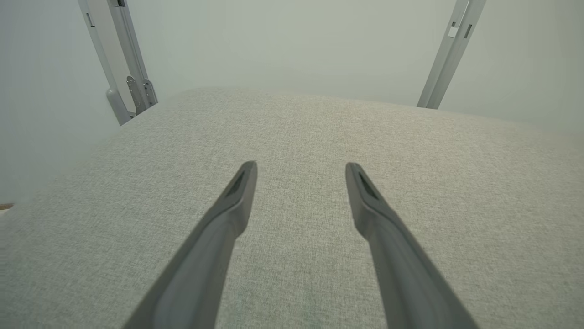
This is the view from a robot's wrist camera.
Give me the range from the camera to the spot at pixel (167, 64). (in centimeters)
78.6

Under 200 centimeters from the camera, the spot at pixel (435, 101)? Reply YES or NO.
YES

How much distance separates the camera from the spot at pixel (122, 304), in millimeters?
148

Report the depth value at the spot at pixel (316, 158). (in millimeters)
271

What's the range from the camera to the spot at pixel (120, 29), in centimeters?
70.3

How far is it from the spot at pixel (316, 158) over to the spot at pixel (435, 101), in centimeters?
64.6

